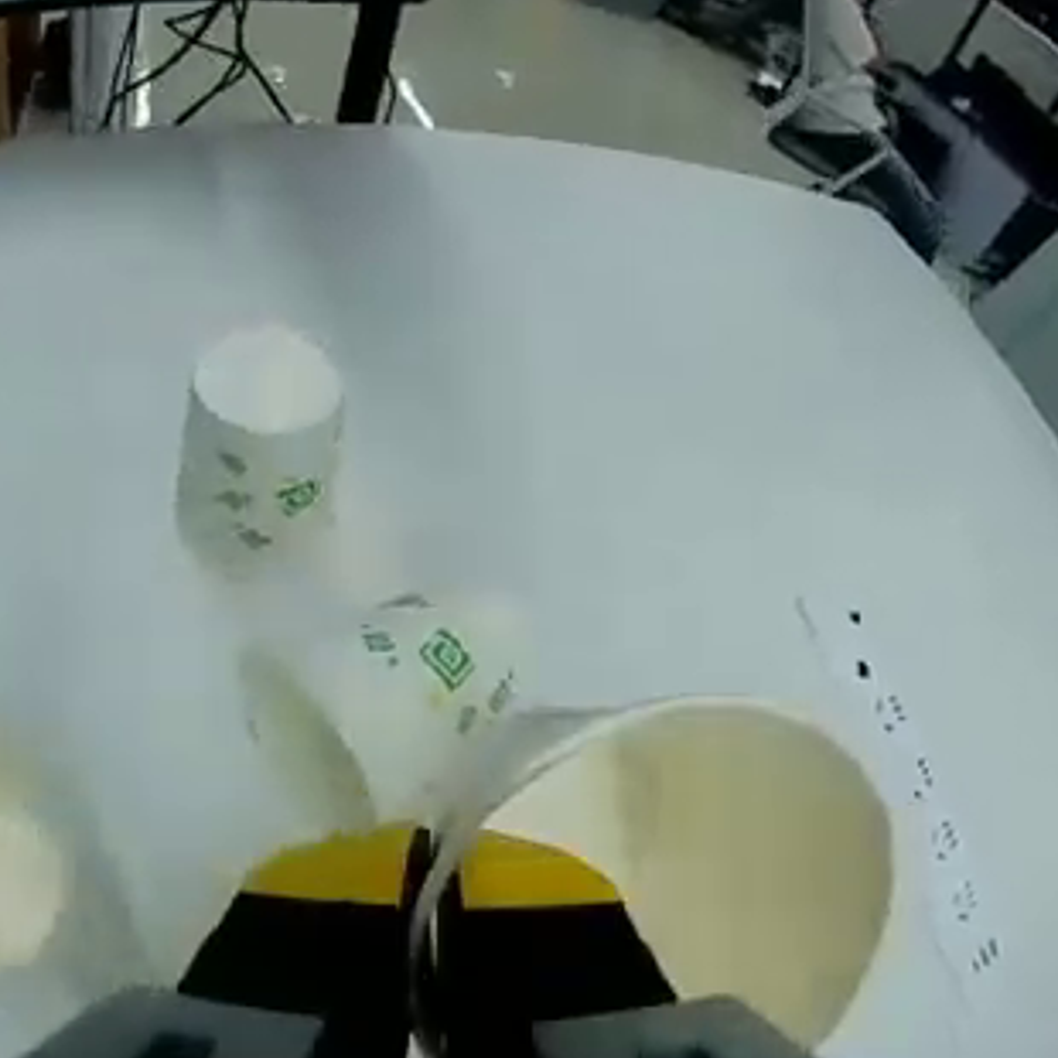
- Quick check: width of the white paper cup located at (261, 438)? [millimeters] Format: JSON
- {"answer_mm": 55}
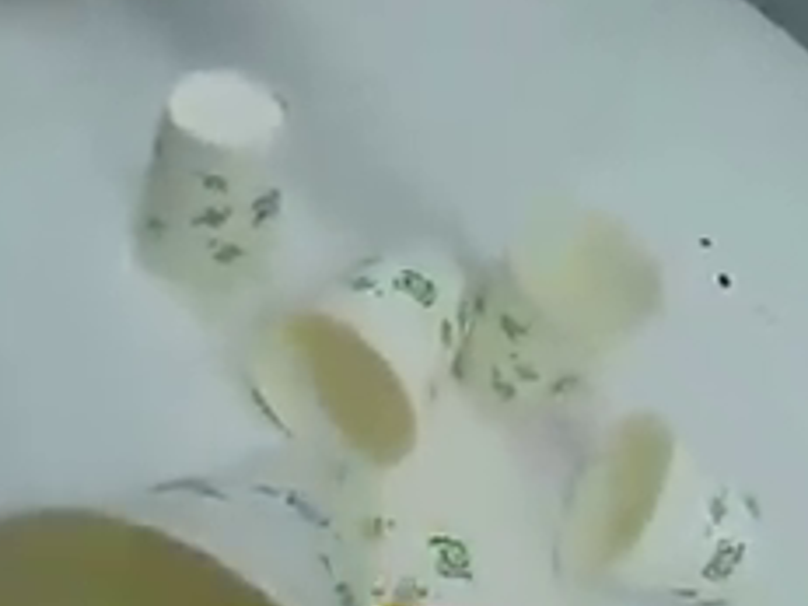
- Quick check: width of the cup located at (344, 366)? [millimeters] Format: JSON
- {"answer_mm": 62}
